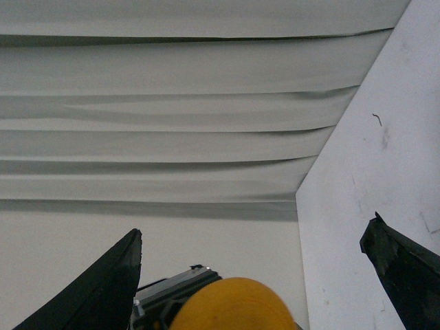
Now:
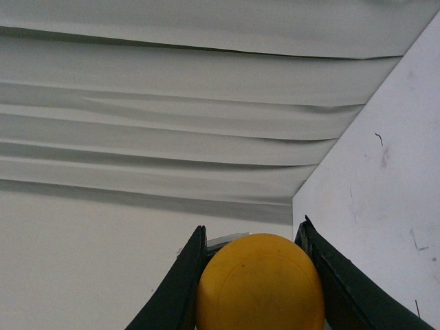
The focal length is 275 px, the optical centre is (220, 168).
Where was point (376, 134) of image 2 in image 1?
[374, 115]
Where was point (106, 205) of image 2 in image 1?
[105, 217]
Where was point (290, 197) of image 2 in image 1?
[293, 192]
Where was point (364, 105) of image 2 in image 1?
[358, 86]
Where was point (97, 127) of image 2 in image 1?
[84, 135]
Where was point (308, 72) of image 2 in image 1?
[294, 55]
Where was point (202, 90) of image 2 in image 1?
[185, 84]
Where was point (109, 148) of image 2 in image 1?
[100, 156]
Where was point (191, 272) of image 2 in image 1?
on the gripper
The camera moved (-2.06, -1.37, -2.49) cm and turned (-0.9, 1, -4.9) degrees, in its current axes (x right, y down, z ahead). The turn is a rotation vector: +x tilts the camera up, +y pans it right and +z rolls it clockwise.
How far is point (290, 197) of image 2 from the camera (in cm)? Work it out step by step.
Same point in image 1: (293, 192)
Lens distortion: small
Corrected for the turn = (293, 192) rotated by (0.9, -1, 4.9) degrees = (286, 193)
Shift in x = 286 - 290 = -4 px, too small to triangulate
Depth ≈ 91.4 cm
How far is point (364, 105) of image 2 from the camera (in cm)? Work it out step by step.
Same point in image 1: (358, 86)
Lens distortion: small
Corrected for the turn = (358, 86) rotated by (0.9, -1, 4.9) degrees = (359, 94)
Shift in y = 94 - 105 = -11 px
Pixels from centre = 94 - 168 = -74 px
Depth = (focal length · move down - pixels from centre · move ahead) / shift = (275 · (-1.37) - (-74) · (-2.49)) / (-11) = (-376.75 - 184.26) / (-11) = -561.01 / (-11) = 51.0 cm
